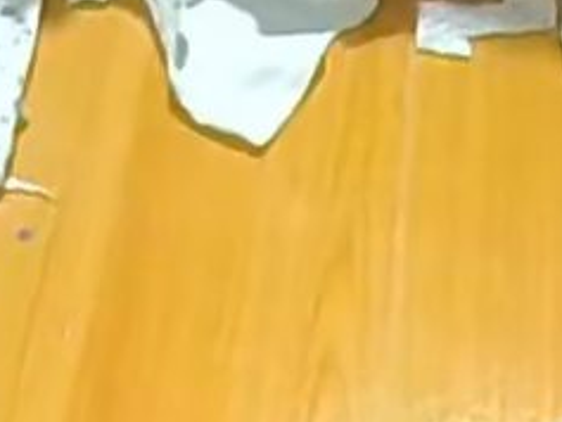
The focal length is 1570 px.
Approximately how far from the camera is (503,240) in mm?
456

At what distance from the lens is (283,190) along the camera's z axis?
1.562 ft

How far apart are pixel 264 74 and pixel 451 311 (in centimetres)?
10.8

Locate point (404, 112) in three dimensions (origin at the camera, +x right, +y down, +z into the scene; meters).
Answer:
(0.038, -0.031, 0.488)

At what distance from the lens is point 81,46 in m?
0.516

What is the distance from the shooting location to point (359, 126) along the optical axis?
19.18 inches

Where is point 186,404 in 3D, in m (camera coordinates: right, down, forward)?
(-0.026, 0.053, 0.434)

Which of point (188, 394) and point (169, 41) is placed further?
point (169, 41)

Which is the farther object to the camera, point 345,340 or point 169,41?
point 169,41

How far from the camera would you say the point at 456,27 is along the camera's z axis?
0.503m

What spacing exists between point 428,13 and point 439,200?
73 mm

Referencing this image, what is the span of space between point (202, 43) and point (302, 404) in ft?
0.453

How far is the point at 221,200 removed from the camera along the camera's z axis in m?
0.476

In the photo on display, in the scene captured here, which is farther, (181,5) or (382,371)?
(181,5)

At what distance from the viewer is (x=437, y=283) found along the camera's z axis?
45.0 centimetres

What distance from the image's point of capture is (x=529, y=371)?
0.428 m

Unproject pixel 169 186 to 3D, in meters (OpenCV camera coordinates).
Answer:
(-0.034, -0.008, 0.481)

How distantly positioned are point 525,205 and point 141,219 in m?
0.115

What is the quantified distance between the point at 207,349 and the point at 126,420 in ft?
0.100

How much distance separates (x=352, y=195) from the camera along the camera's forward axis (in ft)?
1.549

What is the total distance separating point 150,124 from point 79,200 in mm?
34
